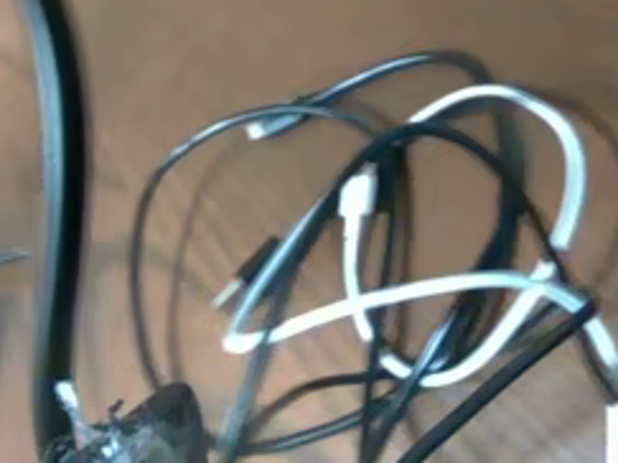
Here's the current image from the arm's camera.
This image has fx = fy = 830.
<question>Can you tell how far the surface at x=268, y=184 is from the camera? Use centimeters.</question>
<answer>34 cm</answer>
<question>Find out if the surface at x=578, y=115 is farther than 10 cm from the camera
(yes/no)</question>
<answer>Yes</answer>
<question>Work out whether the surface at x=286, y=359 or the surface at x=164, y=24 is the more distant one.</question>
<answer>The surface at x=164, y=24</answer>
<question>Quick one: the surface at x=95, y=31 or the surface at x=316, y=362, which is farther out from the camera?</question>
<answer>The surface at x=95, y=31</answer>
<question>Find the distance between the surface at x=309, y=298 and the camera. Use centimeters.</question>
<answer>30 cm</answer>
